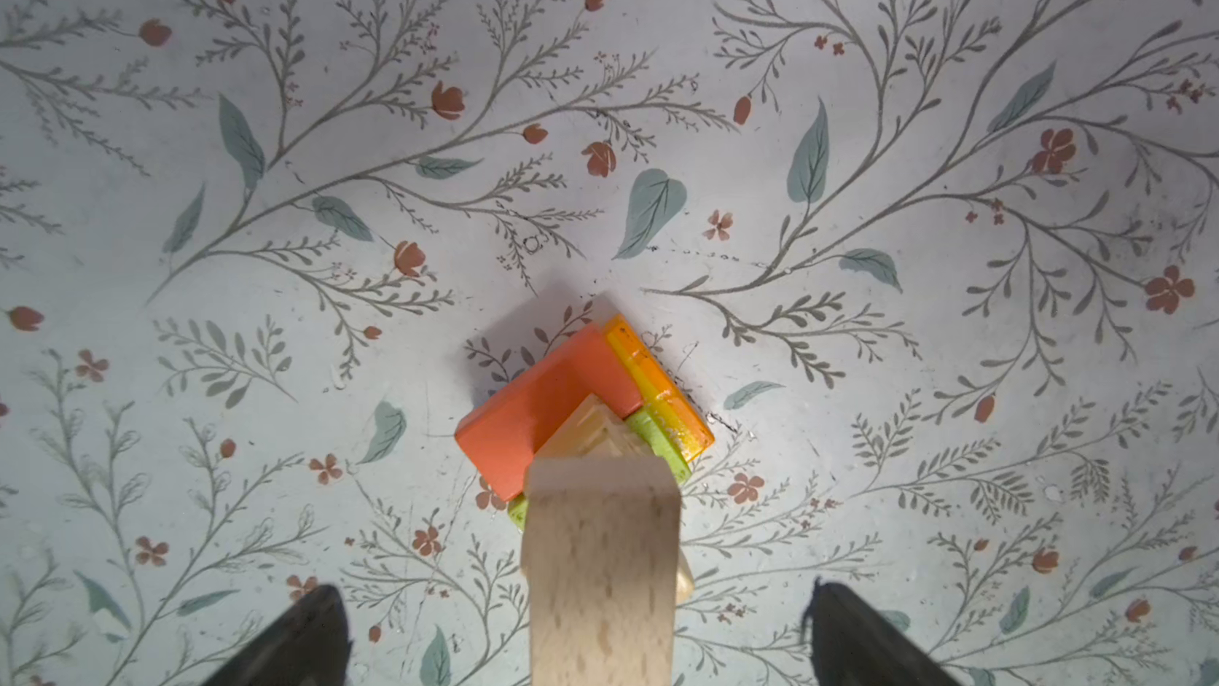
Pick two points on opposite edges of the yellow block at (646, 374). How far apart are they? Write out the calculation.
Actual size ≈ 6.0 cm
Opposite edges: (608, 322), (702, 452)
Size in the image = √((702 - 608)² + (452 - 322)²) = 160 px
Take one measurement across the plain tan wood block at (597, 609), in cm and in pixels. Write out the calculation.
Actual size ≈ 2.8 cm
Opposite edges: (530, 609), (673, 609)
Size in the image = 673 - 530 = 143 px
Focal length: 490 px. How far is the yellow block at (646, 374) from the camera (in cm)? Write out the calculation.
Depth = focal length · actual size / size in the image = 490 · 6.0 / 160 = 18.4 cm
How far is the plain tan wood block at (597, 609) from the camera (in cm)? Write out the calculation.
Depth = focal length · actual size / size in the image = 490 · 2.8 / 143 = 9.6 cm
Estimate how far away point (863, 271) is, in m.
0.188
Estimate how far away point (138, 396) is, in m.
0.190
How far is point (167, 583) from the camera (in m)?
0.208
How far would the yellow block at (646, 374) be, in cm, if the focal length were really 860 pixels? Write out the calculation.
Depth = focal length · actual size / size in the image = 860 · 6.0 / 160 = 32.2 cm
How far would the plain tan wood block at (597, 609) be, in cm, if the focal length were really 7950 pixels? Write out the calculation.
Depth = focal length · actual size / size in the image = 7950 · 2.8 / 143 = 155.7 cm
